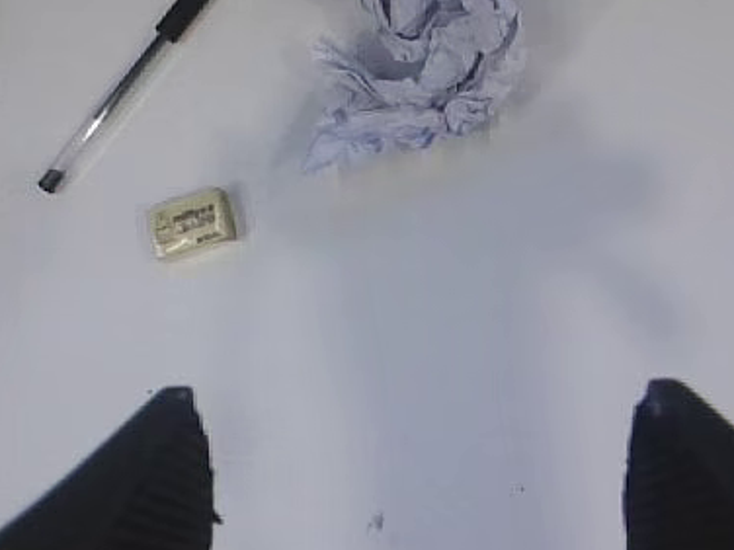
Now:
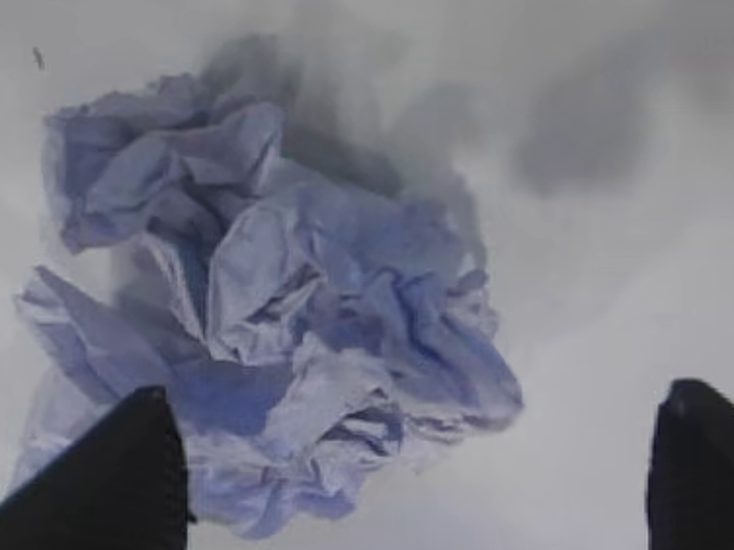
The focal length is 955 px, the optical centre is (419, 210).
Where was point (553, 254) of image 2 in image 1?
[554, 19]
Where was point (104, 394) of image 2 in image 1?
[348, 78]
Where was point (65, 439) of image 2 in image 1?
[328, 141]
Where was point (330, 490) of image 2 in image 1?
[453, 130]
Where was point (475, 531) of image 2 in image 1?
[535, 165]
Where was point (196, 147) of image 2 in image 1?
out of view
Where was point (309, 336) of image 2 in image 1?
[435, 31]
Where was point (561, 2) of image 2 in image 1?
out of view
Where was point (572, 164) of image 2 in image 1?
out of view
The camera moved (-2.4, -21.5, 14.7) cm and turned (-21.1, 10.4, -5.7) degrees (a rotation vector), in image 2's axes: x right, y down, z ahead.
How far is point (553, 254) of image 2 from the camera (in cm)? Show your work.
Match in image 1: (554, 19)
Lens distortion: small
Corrected for the turn = (554, 19) rotated by (21.1, -10.4, 5.7) degrees = (426, -383)
Shift in y = -383 - 254 = -637 px
Pixels from centre = -383 - 210 = -593 px
Depth = (focal length * move down - pixels from centre * move ahead) / shift = (955 * (-21.5) - (-593) * 14.7) / (-637) = (-20532.5 - (-8717.1)) / (-637) = -11815.4 / (-637) = 18.5 cm
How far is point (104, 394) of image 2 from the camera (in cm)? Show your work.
Match in image 1: (348, 78)
Lens distortion: small
Corrected for the turn = (348, 78) rotated by (21.1, -10.4, 5.7) degrees = (181, -348)
Shift in y = -348 - 394 = -742 px
Pixels from centre = -348 - 210 = -558 px
Depth = (focal length * move down - pixels from centre * move ahead) / shift = (955 * (-21.5) - (-558) * 14.7) / (-742) = (-20532.5 - (-8202.6)) / (-742) = -12329.9 / (-742) = 16.6 cm
